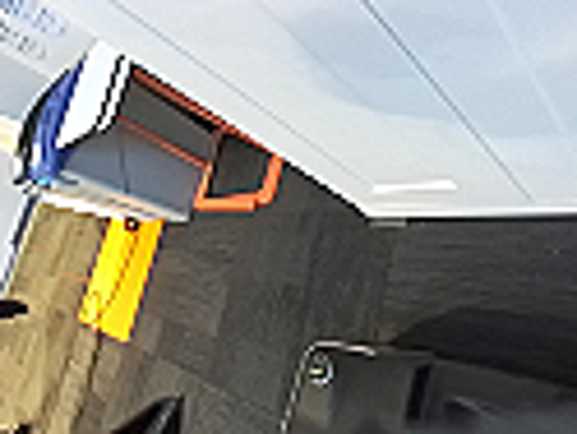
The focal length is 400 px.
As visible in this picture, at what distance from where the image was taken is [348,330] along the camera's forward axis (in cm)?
109.0

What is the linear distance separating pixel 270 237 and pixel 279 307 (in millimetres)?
252

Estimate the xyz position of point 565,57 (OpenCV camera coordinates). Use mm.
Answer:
(308, -178, 483)

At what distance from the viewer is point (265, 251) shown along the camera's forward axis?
4.544 ft

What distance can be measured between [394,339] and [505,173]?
0.46 m

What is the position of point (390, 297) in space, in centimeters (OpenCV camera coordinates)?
(25.6, 20.6, 105.5)

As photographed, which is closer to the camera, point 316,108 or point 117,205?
point 316,108

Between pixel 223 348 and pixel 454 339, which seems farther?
pixel 223 348

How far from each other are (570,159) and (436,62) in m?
0.32

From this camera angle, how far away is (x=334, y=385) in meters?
0.78

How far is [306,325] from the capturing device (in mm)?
1175

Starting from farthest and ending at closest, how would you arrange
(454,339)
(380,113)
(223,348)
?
1. (223,348)
2. (454,339)
3. (380,113)

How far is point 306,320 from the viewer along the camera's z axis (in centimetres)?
118.0

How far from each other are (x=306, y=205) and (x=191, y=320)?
0.63 meters

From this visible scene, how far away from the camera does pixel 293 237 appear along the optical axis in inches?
52.32

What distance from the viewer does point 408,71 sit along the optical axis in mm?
559

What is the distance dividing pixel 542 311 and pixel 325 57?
0.67 meters

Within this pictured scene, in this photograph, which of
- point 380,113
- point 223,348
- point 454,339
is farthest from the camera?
point 223,348

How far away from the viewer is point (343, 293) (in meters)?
1.14

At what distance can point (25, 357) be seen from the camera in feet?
8.07

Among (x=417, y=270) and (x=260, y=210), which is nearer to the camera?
(x=417, y=270)

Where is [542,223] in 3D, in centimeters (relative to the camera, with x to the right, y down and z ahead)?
(52.8, 1.5, 89.8)

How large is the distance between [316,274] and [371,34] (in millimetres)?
813
